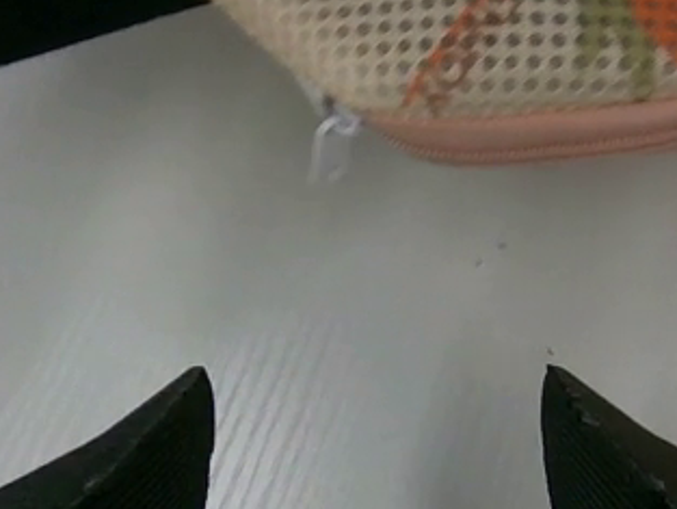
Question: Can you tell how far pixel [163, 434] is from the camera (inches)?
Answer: 4.6 in

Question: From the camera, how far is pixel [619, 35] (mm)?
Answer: 136 mm

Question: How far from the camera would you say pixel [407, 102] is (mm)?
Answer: 138 mm

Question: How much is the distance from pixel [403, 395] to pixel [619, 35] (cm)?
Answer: 13.2 cm

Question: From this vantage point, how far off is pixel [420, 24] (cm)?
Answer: 13.9 cm

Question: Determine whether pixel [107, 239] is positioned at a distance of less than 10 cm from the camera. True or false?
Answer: false

